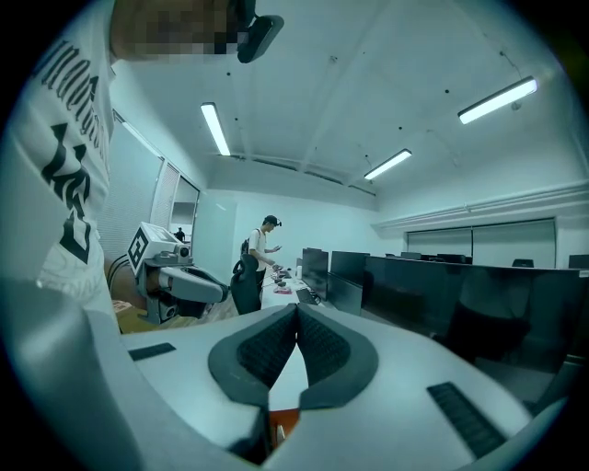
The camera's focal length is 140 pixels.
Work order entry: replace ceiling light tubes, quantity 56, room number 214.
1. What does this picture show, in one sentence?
It shows a gripper's-eye view of a brightly lit room where a person in a cap stands at a table near a row of dark monitors, with someone else close to the camera.
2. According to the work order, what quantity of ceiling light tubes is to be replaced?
The work order lists 56 ceiling light tubes.
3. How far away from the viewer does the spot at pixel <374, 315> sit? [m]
Roughly 0.43 m.
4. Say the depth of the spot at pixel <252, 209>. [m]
Roughly 3.37 m.
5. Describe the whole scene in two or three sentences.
A wide, round-edged view looks past a pale gripper with dark textured jaws into an office-like room with white walls and bright ceiling lights. Someone in a white shirt with dark lettering stands close by on the left, next to another gripper-like device with a black-and-white marker on it. Further back, a person in a dark cap stands at a cluttered white table, with a row of dark monitors on the right.
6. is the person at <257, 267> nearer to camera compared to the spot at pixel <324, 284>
Nope.
